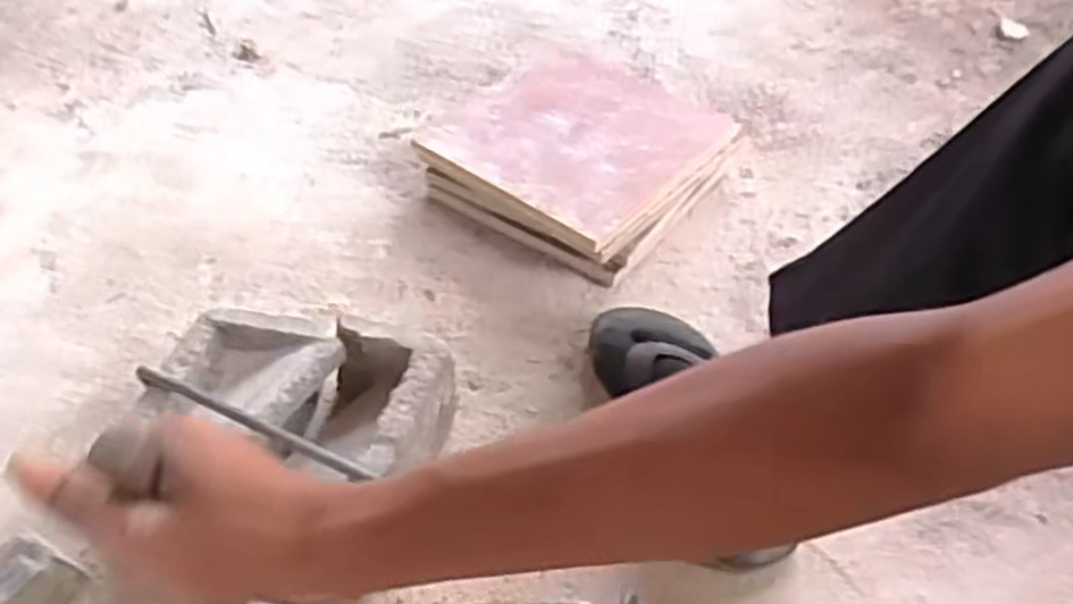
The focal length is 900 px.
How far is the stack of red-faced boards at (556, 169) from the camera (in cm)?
98.8
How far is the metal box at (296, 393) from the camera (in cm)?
74.7
